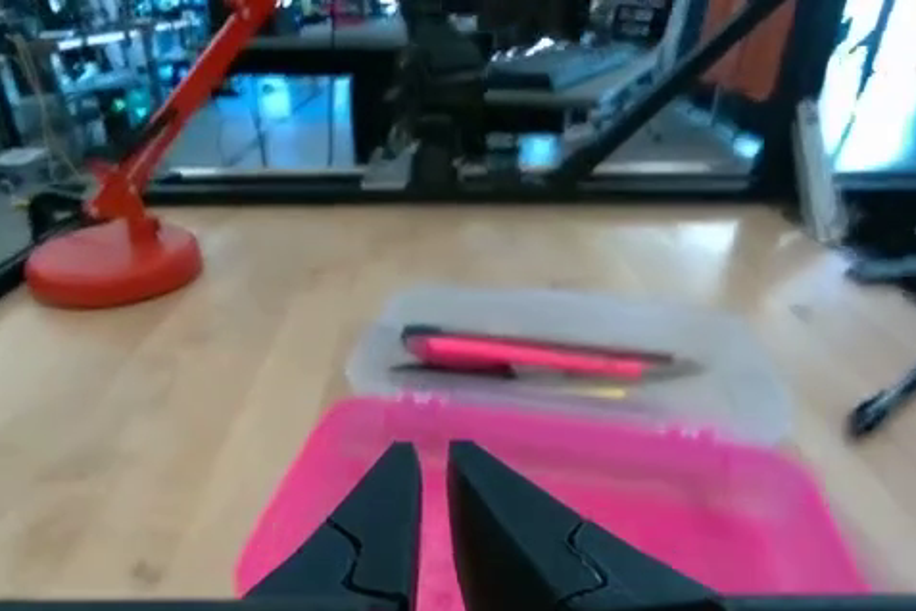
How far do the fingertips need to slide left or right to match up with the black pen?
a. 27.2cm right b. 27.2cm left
a.
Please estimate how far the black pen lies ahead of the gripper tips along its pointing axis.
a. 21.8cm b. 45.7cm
a.
